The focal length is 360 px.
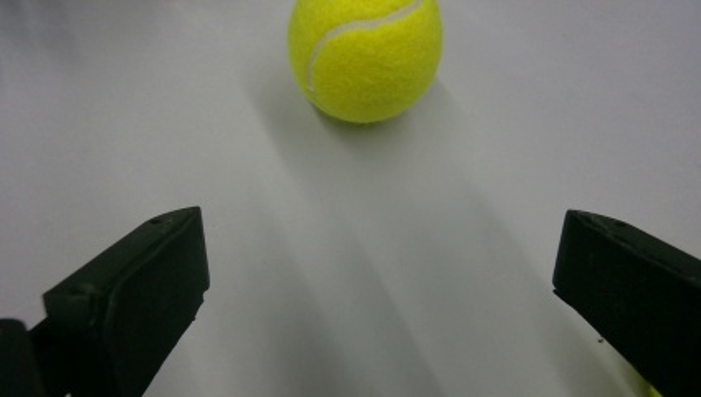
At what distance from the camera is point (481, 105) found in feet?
0.633

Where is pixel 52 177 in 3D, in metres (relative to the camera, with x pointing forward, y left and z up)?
(0.152, 0.127, 0.009)

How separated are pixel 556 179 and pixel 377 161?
0.091 metres

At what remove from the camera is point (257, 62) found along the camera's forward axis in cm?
18.8

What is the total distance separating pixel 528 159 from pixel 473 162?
30mm

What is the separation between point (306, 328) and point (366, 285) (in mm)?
29

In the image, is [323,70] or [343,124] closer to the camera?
[323,70]

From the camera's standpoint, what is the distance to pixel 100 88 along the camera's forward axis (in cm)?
17.2

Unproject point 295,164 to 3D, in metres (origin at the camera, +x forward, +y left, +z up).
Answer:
(0.167, 0.025, 0.015)

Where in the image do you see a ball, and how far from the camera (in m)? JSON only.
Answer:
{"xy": [366, 57], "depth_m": 0.128}

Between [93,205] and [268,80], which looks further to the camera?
[268,80]

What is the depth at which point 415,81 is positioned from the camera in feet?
0.457

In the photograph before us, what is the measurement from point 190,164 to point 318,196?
5.9 centimetres

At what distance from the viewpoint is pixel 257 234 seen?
152 mm

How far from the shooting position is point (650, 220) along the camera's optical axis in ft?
0.580

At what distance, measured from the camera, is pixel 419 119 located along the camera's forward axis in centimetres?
18.4

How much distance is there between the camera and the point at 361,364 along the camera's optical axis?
0.137 metres

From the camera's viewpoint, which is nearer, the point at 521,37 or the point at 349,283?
the point at 349,283
